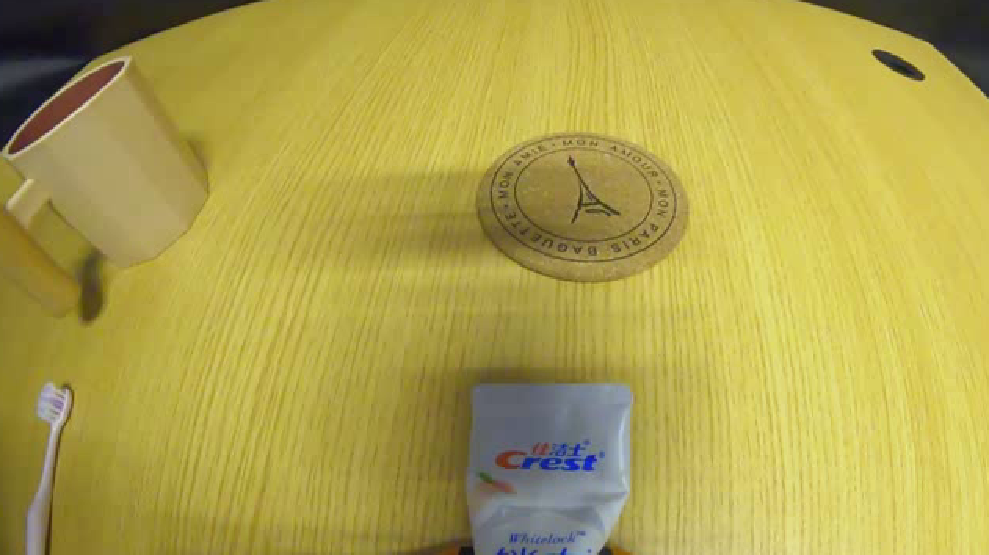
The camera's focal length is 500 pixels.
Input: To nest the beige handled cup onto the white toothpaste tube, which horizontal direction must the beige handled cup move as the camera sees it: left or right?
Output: right
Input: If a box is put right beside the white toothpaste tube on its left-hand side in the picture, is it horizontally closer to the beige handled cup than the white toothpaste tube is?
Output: yes
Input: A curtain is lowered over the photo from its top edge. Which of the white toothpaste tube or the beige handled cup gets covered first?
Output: the beige handled cup
